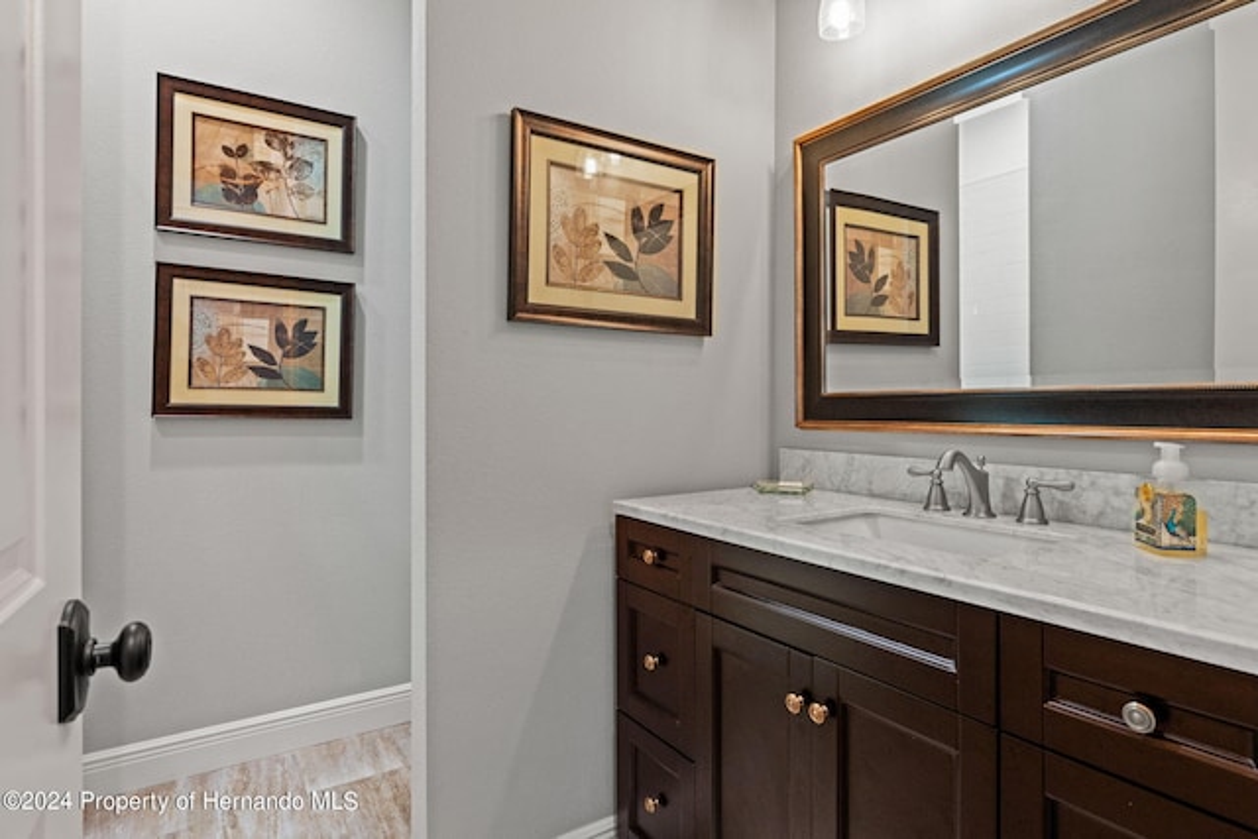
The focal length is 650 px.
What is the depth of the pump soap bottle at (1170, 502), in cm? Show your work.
Edges: (1175, 443), (1169, 556)
Real size ≈ 19.1 cm
Size in pixels = √((1175 - 1169)² + (556 - 443)²) = 113 px
Distance = focal length × real size / size in pixels = 650 × 19.1 / 113 = 109.9 cm
